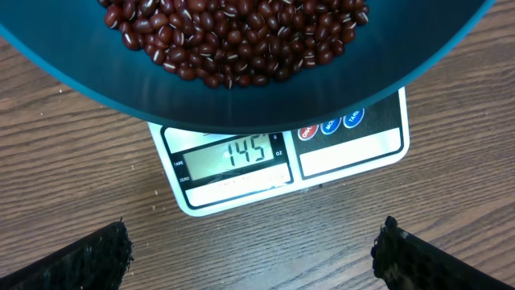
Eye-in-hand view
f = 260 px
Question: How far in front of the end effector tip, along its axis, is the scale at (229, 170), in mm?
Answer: Around 67 mm.

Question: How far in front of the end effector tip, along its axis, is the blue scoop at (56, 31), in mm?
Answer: Around 18 mm.

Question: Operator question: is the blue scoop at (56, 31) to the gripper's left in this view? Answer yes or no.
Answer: Yes.

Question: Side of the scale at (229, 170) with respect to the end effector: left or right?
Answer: Left.

